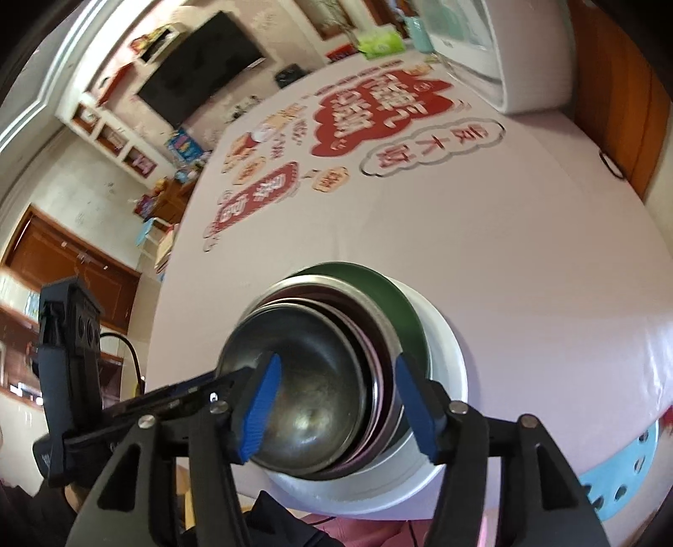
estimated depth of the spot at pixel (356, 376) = 13cm.
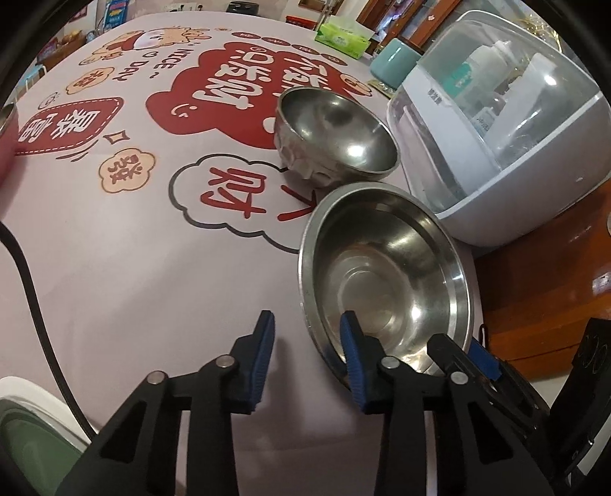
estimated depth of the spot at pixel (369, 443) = 13cm.
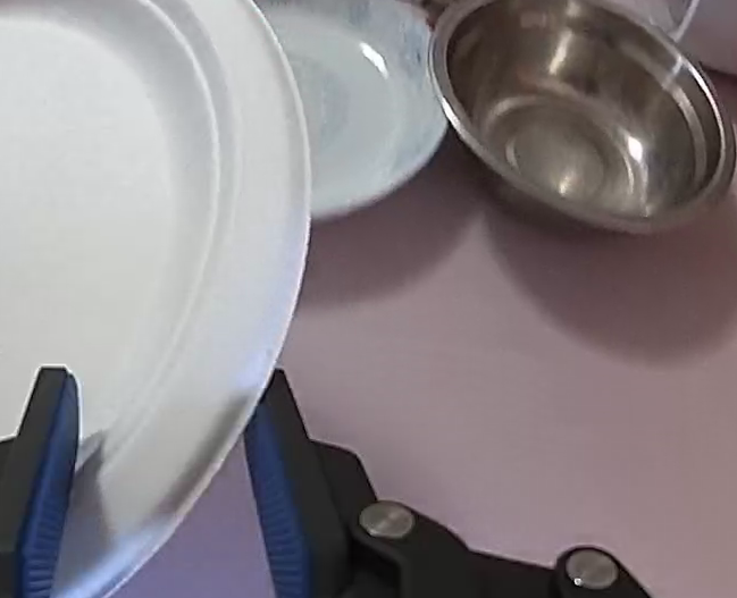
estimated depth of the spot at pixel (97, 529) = 10cm.
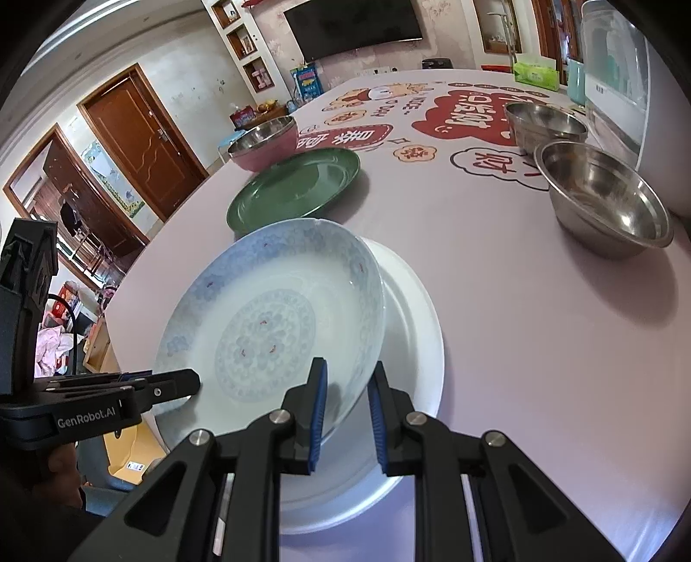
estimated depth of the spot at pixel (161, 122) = 217cm.
